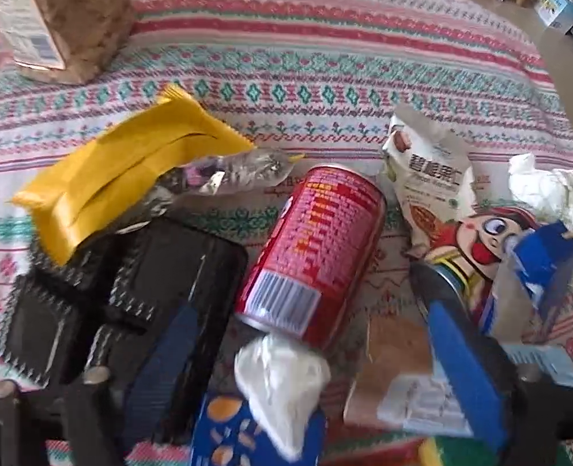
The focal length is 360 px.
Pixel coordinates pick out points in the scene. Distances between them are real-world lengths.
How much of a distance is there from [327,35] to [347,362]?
232mm

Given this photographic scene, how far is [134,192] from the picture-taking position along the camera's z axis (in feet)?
0.44

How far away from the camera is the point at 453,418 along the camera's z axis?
0.425 feet

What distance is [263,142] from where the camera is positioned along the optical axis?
0.21 m

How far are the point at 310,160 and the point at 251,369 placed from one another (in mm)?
129

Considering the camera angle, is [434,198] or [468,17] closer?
[434,198]

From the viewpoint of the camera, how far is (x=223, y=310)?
0.486 ft

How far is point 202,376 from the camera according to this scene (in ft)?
0.46

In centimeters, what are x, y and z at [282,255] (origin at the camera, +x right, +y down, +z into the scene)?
(-0.2, 0.9, 14.2)

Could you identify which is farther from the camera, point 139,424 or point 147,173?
point 147,173

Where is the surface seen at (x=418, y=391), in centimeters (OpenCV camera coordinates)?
(5.3, 6.6, 12.8)

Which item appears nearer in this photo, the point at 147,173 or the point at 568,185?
the point at 147,173

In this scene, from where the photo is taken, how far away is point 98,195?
128 mm

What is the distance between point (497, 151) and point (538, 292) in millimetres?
142

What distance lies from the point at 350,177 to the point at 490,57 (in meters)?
0.25

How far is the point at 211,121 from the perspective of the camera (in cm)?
17.2

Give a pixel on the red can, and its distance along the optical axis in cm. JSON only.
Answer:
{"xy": [315, 251], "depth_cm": 14.3}

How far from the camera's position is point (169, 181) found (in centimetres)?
15.2
